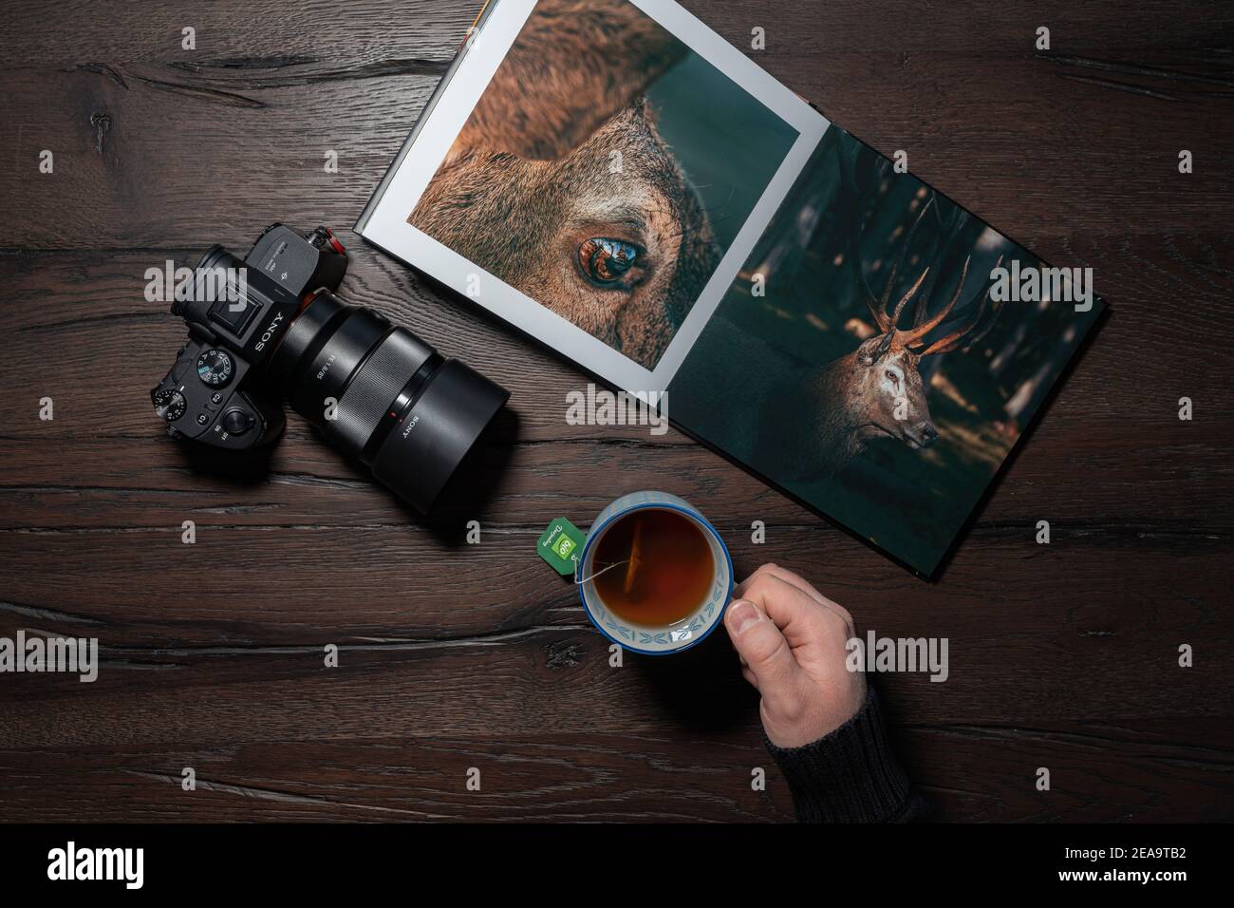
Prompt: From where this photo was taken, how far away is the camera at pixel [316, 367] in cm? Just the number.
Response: 53.8

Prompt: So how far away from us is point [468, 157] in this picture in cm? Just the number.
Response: 57.1

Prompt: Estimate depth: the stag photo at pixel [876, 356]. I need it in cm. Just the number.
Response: 58.8

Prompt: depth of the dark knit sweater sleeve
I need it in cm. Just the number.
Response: 54.6

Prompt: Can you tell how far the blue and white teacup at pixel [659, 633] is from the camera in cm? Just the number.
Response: 52.6

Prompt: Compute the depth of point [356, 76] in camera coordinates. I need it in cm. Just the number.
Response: 59.3

